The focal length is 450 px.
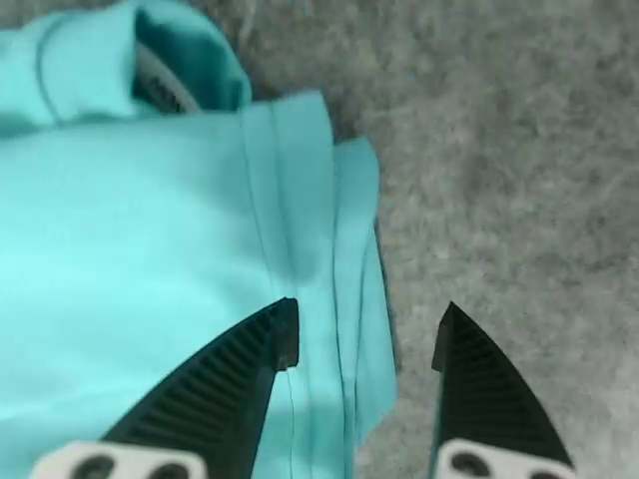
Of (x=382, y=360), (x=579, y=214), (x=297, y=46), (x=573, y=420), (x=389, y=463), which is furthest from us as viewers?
(x=389, y=463)

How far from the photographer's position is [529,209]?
0.447 feet

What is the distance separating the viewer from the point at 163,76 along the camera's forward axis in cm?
10.3

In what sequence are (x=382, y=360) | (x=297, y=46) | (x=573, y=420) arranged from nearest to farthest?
1. (x=297, y=46)
2. (x=382, y=360)
3. (x=573, y=420)

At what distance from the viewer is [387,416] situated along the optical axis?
0.187 m

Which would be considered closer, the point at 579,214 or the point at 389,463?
the point at 579,214

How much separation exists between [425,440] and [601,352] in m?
0.079

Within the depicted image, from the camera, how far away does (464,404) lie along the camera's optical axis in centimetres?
8.8

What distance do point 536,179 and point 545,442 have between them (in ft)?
0.257

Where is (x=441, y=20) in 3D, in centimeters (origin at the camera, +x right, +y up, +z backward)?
(2.7, 5.4, -11.0)

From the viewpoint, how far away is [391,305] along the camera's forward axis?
15.7 centimetres

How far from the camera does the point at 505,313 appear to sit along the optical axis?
157 mm

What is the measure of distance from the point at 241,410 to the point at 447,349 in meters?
0.049

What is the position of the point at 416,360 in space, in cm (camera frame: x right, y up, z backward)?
(3.3, -4.6, -17.0)

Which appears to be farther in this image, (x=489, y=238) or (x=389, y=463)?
(x=389, y=463)

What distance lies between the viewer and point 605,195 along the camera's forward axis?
13.4 cm

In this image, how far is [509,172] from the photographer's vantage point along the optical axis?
0.130 meters

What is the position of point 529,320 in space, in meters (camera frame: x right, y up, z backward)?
(0.070, -0.028, -0.158)

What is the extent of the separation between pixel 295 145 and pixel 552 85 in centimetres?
6.9

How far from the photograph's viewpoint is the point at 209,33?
0.336 feet

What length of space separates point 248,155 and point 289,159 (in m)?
0.011

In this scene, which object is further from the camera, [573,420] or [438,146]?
[573,420]

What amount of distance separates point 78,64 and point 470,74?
3.59 inches
